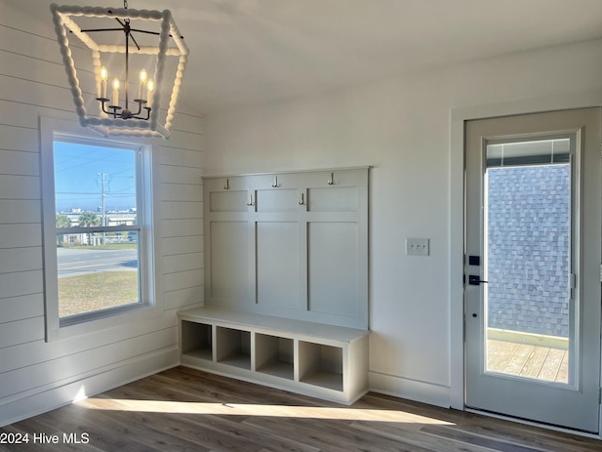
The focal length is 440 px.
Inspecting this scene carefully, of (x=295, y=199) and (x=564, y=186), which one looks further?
(x=295, y=199)

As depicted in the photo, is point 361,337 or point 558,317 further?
point 361,337

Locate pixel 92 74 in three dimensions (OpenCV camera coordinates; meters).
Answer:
(-1.69, -1.23, 3.58)

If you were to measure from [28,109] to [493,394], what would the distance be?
389cm

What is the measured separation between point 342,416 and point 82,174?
2770mm

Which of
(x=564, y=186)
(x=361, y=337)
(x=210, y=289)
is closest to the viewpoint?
(x=564, y=186)

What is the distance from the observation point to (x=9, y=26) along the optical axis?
3.01 meters

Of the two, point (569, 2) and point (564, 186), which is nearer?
point (569, 2)

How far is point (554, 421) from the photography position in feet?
9.66

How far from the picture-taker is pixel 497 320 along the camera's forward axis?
3.14 meters

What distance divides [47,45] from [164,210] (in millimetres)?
1600

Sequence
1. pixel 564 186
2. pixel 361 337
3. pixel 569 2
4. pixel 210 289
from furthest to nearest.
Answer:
pixel 210 289
pixel 361 337
pixel 564 186
pixel 569 2

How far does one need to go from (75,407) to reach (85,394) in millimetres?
175

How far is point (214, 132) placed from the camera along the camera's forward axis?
14.8 feet

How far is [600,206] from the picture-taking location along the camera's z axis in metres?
2.79

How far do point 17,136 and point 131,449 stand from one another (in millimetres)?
2246

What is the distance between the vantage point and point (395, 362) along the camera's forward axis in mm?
3536

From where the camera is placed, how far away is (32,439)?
2.86 m

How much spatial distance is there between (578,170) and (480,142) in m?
0.64

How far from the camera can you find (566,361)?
9.60ft

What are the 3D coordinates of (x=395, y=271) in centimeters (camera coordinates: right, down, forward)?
(75, 36, 352)

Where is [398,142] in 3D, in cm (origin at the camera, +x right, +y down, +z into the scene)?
(77, -66, 346)

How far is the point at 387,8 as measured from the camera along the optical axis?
267 centimetres
